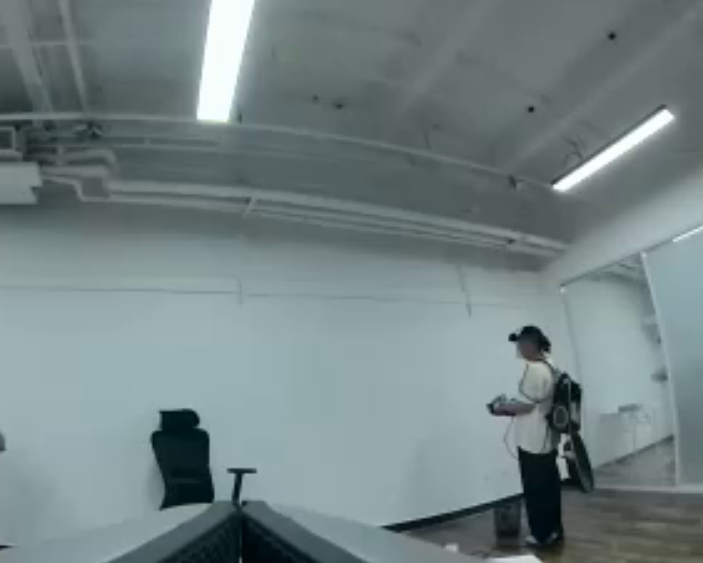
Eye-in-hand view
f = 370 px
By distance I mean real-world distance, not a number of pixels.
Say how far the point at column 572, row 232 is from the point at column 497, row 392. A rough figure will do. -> 213 cm
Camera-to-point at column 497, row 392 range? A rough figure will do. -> 386 cm
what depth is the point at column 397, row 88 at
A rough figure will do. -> 316 cm
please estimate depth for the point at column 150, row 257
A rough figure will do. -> 269 cm
